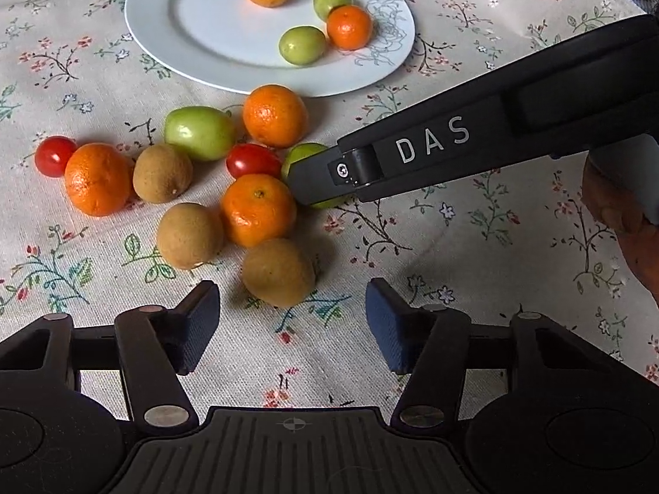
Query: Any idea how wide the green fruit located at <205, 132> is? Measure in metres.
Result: Approximately 0.035 m.
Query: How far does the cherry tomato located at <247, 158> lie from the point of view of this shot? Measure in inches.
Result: The cherry tomato located at <247, 158> sits about 7.8 in away.
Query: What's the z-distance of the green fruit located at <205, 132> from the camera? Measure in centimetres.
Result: About 20.1 cm.
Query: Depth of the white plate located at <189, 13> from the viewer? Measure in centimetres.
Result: The depth is 27.9 cm.
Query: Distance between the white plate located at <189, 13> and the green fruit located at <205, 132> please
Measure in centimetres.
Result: That's roughly 12.5 cm.
